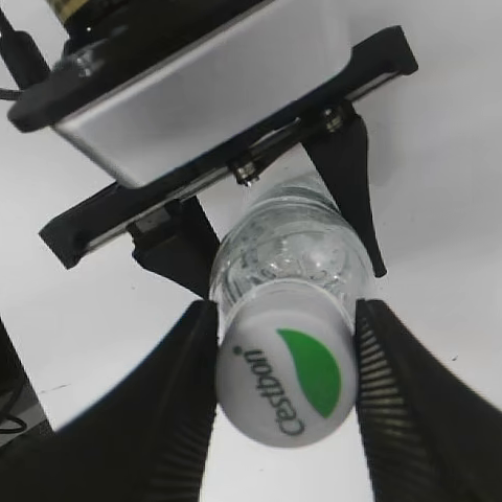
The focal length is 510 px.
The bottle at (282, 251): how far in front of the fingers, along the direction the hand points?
Along the tool axis, the bottle at (282, 251) sits beyond the tool tip by 4.2 cm.
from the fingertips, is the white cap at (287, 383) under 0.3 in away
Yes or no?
no
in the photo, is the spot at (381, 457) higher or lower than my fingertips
In the photo, the spot at (381, 457) appears lower than the fingertips.
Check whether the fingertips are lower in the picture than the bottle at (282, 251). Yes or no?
Yes.
